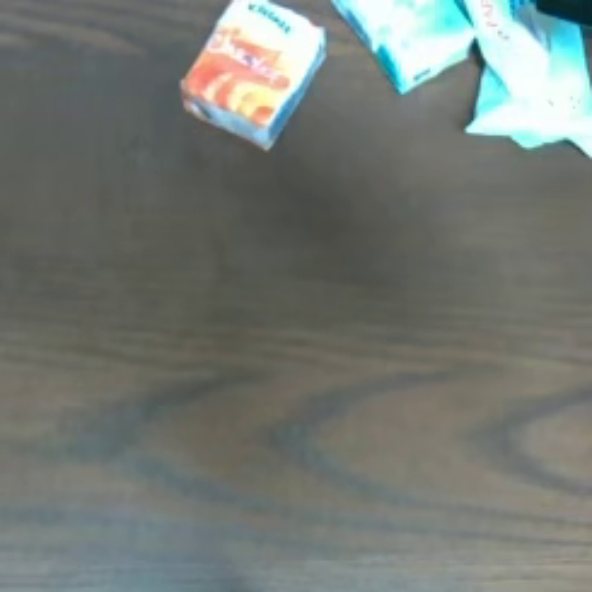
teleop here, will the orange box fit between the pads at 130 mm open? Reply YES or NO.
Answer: YES
